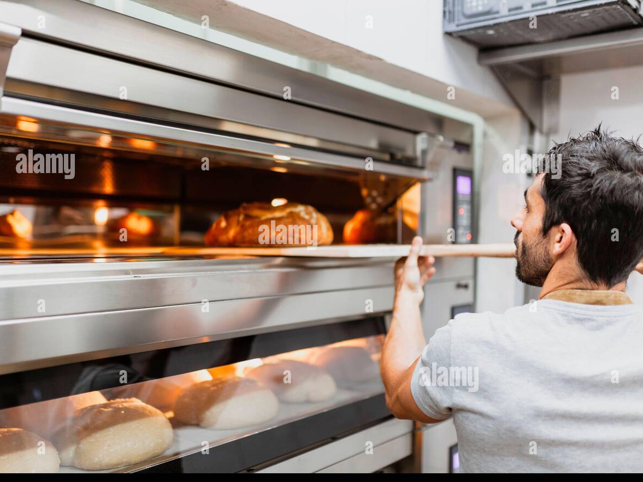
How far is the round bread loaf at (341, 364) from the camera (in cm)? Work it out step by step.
Edges: (313, 363), (376, 363)
Physical size ≈ 16.0 cm
Apparent size = 376 − 313 = 63 px
Focal length ≈ 560 px
Distance from the camera = focal length × physical size / apparent size = 560 × 16.0 / 63 = 142.2 cm
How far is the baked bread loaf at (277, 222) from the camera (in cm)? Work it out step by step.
Edges: (205, 234), (333, 232)
Physical size ≈ 30.6 cm
Apparent size = √((333 − 205)² + (234 − 232)²) = 128 px
Distance from the camera = focal length × physical size / apparent size = 560 × 30.6 / 128 = 133.9 cm
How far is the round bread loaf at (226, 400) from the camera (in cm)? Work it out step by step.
Edges: (174, 404), (279, 404)
Physical size ≈ 21.3 cm
Apparent size = 279 − 174 = 105 px
Distance from the camera = focal length × physical size / apparent size = 560 × 21.3 / 105 = 113.6 cm
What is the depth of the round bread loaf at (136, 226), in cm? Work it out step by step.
Edges: (108, 230), (155, 220)
Physical size ≈ 12.0 cm
Apparent size = √((155 − 108)² + (230 − 220)²) = 48 px
Distance from the camera = focal length × physical size / apparent size = 560 × 12.0 / 48 = 140.0 cm
